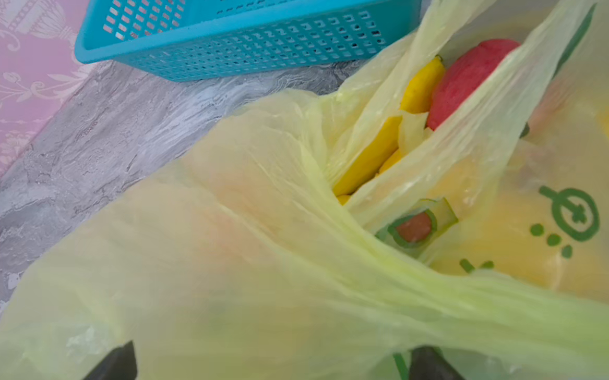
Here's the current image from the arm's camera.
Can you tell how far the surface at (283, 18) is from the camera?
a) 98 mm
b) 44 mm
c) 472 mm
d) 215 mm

d)

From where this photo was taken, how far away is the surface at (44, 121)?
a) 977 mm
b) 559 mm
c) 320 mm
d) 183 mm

b)

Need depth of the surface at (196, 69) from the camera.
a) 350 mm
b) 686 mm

a)

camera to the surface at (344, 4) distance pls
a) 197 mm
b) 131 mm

a)

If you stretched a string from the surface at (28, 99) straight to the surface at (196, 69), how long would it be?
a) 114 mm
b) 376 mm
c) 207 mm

b)

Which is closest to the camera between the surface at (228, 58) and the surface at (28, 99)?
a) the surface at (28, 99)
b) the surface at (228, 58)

b)

